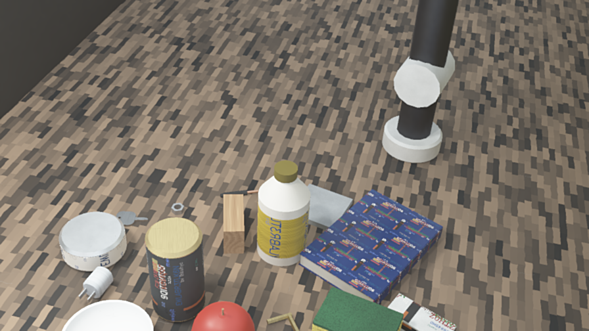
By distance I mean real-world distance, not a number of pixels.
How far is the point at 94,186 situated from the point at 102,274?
207 millimetres

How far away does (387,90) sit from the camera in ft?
4.23

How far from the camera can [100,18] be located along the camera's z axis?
142.5 centimetres

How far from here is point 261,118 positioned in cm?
119.6

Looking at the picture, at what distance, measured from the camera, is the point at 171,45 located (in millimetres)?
1375

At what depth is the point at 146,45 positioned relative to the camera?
1.37m

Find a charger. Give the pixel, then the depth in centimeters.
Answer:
(96, 283), 85.8 centimeters

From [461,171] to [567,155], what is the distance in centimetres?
19.8

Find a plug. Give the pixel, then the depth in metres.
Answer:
(239, 192), 1.032 metres

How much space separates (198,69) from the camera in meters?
1.31

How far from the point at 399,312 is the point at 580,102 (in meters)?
0.68

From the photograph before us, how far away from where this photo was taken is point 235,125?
117.6 cm

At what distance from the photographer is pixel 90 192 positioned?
3.367 ft

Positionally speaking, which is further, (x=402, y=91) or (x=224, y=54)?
(x=224, y=54)

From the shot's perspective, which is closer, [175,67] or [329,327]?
[329,327]

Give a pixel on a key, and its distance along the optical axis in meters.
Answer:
(129, 218), 0.982 meters

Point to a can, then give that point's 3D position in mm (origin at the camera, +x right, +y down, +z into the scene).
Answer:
(176, 268), at (-135, 118, 786)

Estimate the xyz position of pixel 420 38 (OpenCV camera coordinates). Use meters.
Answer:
(0.184, -0.186, 1.006)

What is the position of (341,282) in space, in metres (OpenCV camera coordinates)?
(0.061, 0.152, 0.896)

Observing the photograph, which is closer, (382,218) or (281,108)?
(382,218)

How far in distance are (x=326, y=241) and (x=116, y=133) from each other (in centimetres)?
42.4
